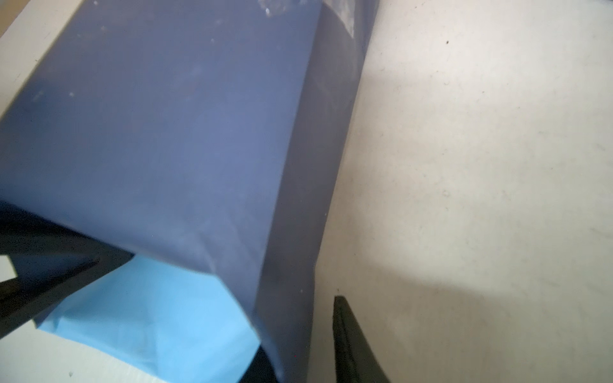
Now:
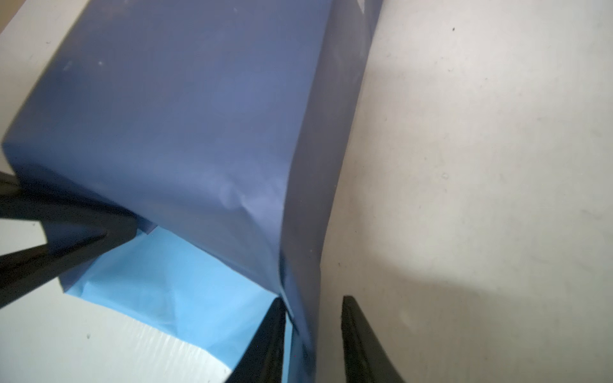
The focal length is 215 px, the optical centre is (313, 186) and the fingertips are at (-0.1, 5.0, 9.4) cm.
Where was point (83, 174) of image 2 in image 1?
[51, 211]
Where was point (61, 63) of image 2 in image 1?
[31, 93]
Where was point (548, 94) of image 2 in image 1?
[547, 107]
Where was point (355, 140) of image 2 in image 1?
[350, 157]
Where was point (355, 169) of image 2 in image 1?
[352, 187]
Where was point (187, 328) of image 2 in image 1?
[169, 367]
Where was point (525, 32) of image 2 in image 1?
[520, 44]
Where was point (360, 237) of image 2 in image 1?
[359, 260]
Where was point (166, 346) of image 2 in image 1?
out of view
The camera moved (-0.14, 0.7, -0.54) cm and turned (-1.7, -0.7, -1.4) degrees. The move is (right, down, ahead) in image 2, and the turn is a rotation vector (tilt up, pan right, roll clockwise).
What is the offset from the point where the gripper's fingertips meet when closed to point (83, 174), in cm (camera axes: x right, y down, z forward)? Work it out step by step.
Match in image 1: (51, 211)
Lens distortion: small, but non-square pixels can throw off triangulation
Estimated depth ≈ 7.5 cm
Right of the camera = (x - centre x) * depth / focal length = (83 - 313) * 7.5 / 215 = -8.0 cm
Down from the camera = (y - centre y) * depth / focal length = (174 - 186) * 7.5 / 215 = -0.4 cm
From the fingertips = (right, down, depth) - fingertips = (-8.0, -0.4, 7.5) - (-0.1, 5.0, 9.4) = (-7.9, -5.4, -1.9) cm
Between the fingers? no
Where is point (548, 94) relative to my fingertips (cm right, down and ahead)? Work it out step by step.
Match in image 1: (547, 107)
Lens distortion: small
Corrected for the turn = (547, 107) rotated by (1.7, 0.7, 1.4) degrees = (557, 104)
Shift in y = 104 - 94 = 10 px
Pixels from centre = 104 - 186 = -82 px
Depth = (focal length * move down - pixels from centre * move ahead) / shift = (215 * 0.7 - (-82) * (-0.54)) / 10 = (150.5 - 44.28) / 10 = 106.22 / 10 = 10.6 cm
Right of the camera ≈ 11.6 cm
Down from the camera ≈ -4.3 cm
From the fingertips = (right, down, depth) - fingertips = (11.6, -4.3, 10.6) - (-0.1, 5.0, 9.4) = (11.7, -9.3, 1.2) cm
Between the fingers? no
